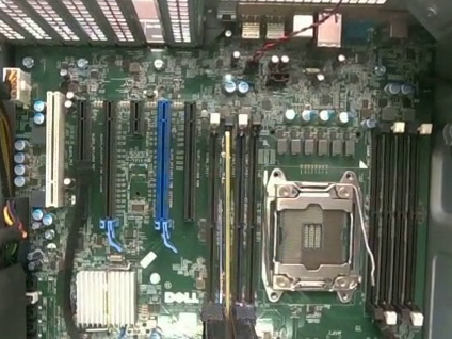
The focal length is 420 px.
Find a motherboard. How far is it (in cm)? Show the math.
Location: (261, 181)
Edge pixels: (32, 213), (425, 190)
Apparent span = √((425 - 32)² + (213 - 190)²) = 394 px
Physical span ≈ 30.4 cm
Distance = focal length × physical span / apparent span = 420 × 30.4 / 394 = 32.4 cm
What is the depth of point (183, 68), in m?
0.322
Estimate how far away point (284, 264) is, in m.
0.323
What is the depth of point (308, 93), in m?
0.323
